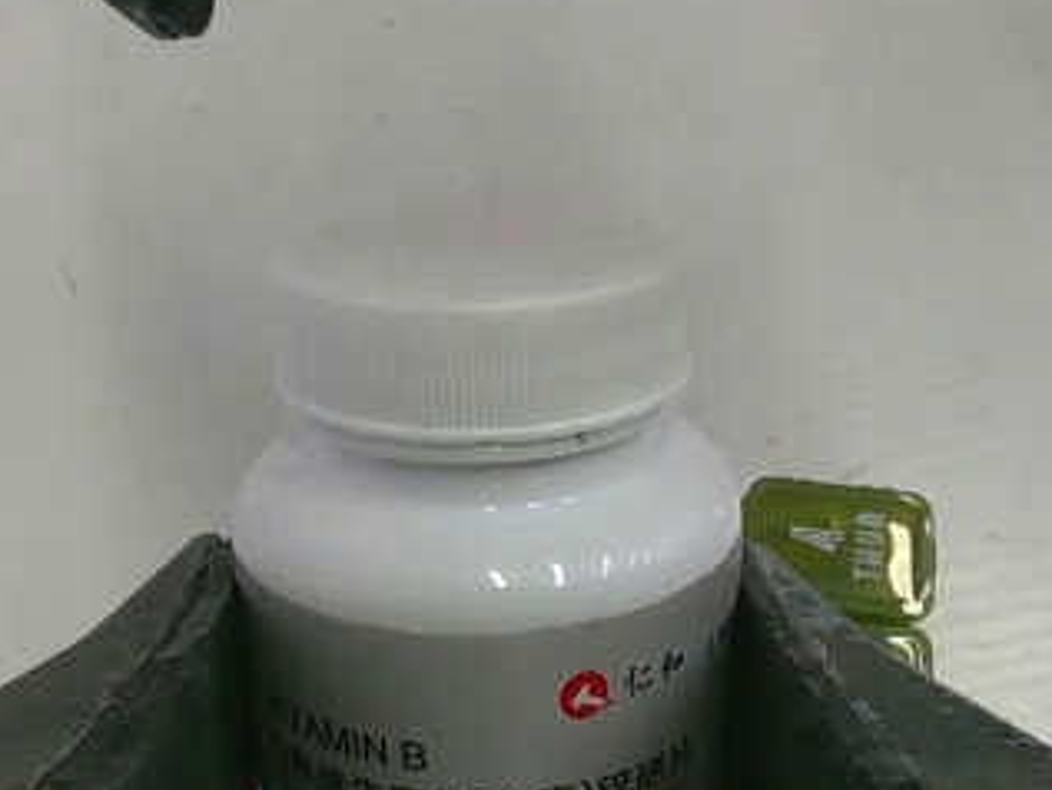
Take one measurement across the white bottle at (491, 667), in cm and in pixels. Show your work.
Physical span: about 4.3 cm
Opposite edges: (253, 667), (718, 667)
Span in the image = 718 - 253 = 465 px
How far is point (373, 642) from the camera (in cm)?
11.0
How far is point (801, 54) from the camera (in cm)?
35.2
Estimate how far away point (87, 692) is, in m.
0.10
